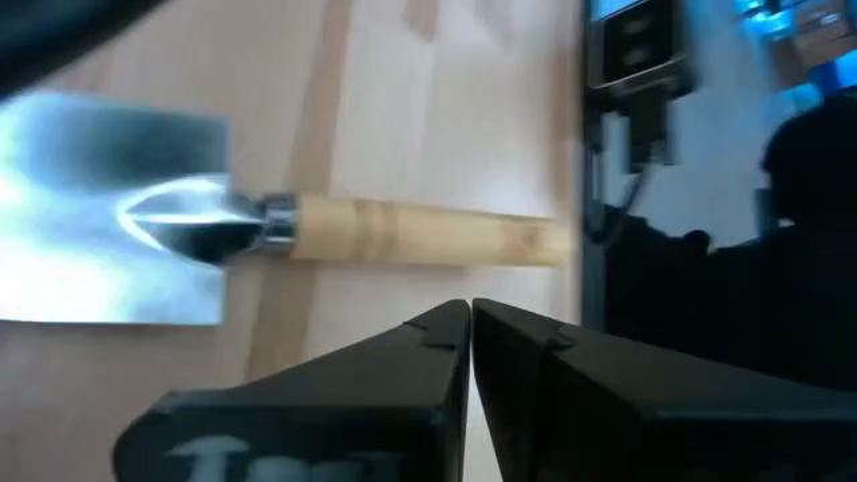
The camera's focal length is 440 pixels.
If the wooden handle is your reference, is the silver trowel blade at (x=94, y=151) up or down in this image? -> Up.
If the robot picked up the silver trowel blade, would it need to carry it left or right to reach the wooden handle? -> Right.
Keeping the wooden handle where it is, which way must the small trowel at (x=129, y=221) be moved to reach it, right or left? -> Right.
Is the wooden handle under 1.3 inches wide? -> Yep.
